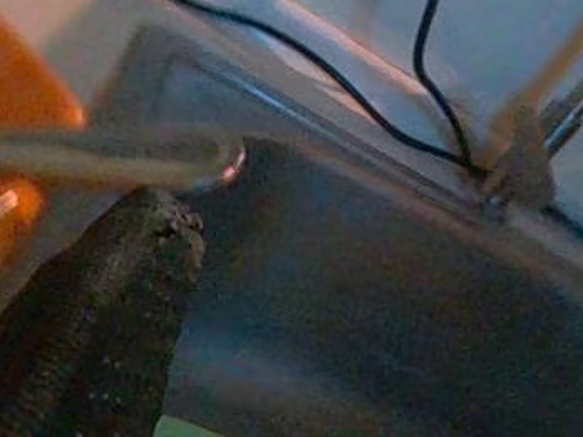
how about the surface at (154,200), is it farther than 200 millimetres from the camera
no
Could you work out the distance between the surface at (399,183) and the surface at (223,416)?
181 millimetres
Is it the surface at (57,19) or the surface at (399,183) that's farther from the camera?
the surface at (399,183)
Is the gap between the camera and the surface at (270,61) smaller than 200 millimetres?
no
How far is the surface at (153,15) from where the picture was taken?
376 millimetres
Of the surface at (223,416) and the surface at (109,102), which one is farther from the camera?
the surface at (223,416)
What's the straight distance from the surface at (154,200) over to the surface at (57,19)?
259 millimetres
